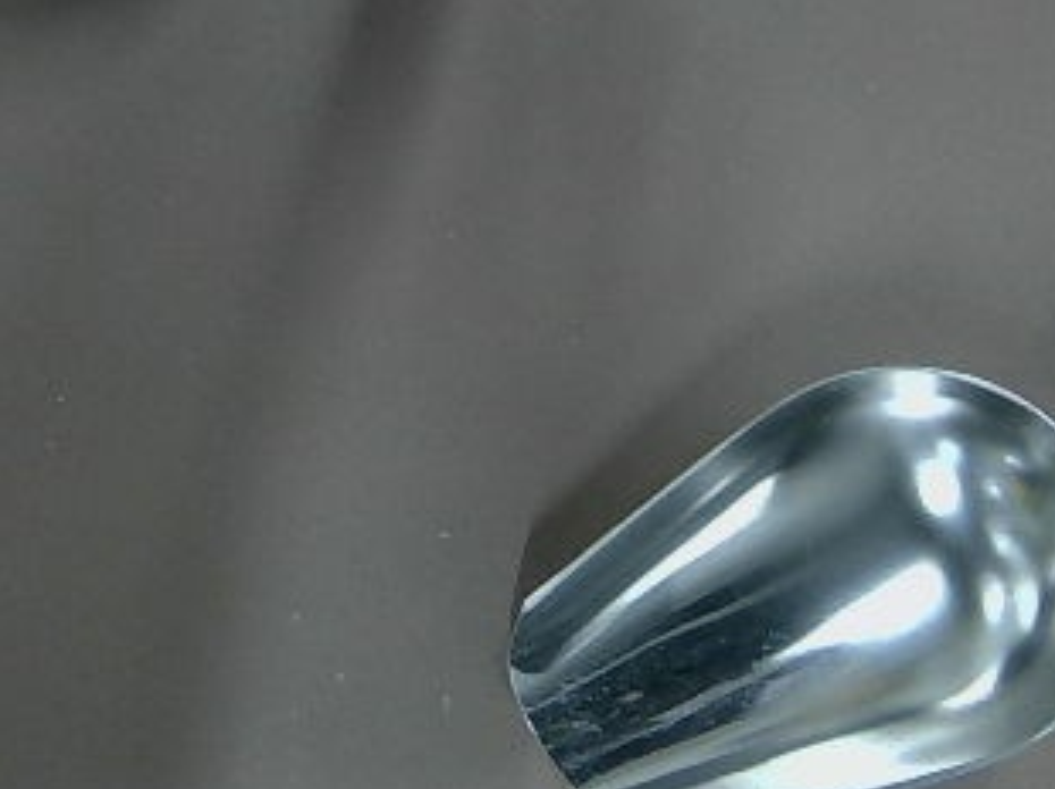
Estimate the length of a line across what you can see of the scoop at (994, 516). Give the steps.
Actual span ≈ 8.5 cm
Opposite edges: (954, 375), (1054, 725)
Span in the image = √((1054 - 954)² + (725 - 375)²) = 364 px
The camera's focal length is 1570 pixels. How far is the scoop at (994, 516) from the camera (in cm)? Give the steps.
Depth = focal length × actual span / span in the image = 1570 × 8.5 / 364 = 36.7 cm
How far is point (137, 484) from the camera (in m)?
0.41
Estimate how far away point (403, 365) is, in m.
0.41
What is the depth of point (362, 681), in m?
0.40
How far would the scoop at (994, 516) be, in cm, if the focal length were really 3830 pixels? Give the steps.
Depth = focal length × actual span / span in the image = 3830 × 8.5 / 364 = 89.4 cm
